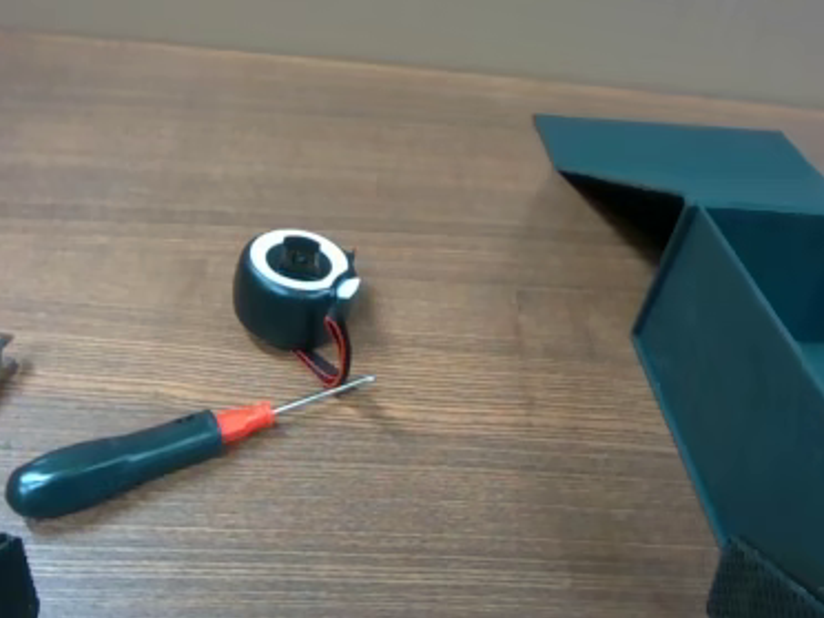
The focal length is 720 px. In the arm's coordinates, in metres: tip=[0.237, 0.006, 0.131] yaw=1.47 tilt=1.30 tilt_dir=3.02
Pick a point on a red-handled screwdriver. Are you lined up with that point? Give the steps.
Red-handled screwdriver: pixel (83, 475)
Going straight down, the gripper lands: below the image
Gap right in the image ≈ -0.092 m
Gap up in the image ≈ 0.105 m
Image right, in the arm's axes = (cos(yaw), sin(yaw)) = (cos(1.47), sin(1.47)) = (0.101, 0.995)
Image up, in the arm's axes = (-sin(yaw), cos(yaw)) = (-0.995, 0.101)
Move = gap right · image right + gap up · image up = -0.092 · (0.101, 0.995) + 0.105 · (-0.995, 0.101) = (-0.114, -0.081) m
Target = tip + move = (0.237, 0.006) + (-0.114, -0.081) = (0.123, -0.075) m
Length of the move = √((-0.114)² + (-0.081)²) = 0.140 m
Lined up (within 0.02 m)? 0.140 ≥ 0.02, so no
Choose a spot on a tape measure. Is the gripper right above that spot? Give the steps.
Tape measure: pixel (295, 277)
Going straight down, the gripper lands: below the image
Gap right in the image ≈ -0.025 m
Gap up in the image ≈ 0.199 m
Image right, in the arm's axes = (cos(yaw), sin(yaw)) = (cos(1.47), sin(1.47)) = (0.101, 0.995)
Image up, in the arm's axes = (-sin(yaw), cos(yaw)) = (-0.995, 0.101)
Move = gap right · image right + gap up · image up = -0.025 · (0.101, 0.995) + 0.199 · (-0.995, 0.101) = (-0.201, -0.005) m
Target = tip + move = (0.237, 0.006) + (-0.201, -0.005) = (0.036, 0.001) m
Length of the move = √((-0.201)² + (-0.005)²) = 0.201 m
Lined up (within 0.02 m)? 0.201 ≥ 0.02, so no
